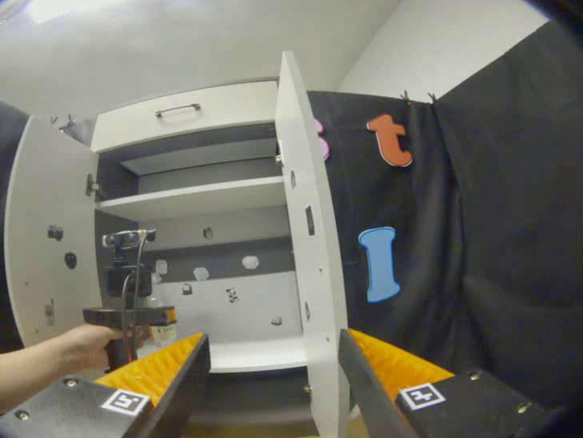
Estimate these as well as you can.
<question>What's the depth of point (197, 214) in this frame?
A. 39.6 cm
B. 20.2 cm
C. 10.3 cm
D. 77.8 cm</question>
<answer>D. 77.8 cm</answer>
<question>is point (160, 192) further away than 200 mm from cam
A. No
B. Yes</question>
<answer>B. Yes</answer>
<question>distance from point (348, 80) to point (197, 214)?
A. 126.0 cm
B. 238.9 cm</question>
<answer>B. 238.9 cm</answer>
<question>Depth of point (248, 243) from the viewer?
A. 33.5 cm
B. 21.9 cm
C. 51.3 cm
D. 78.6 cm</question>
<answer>D. 78.6 cm</answer>
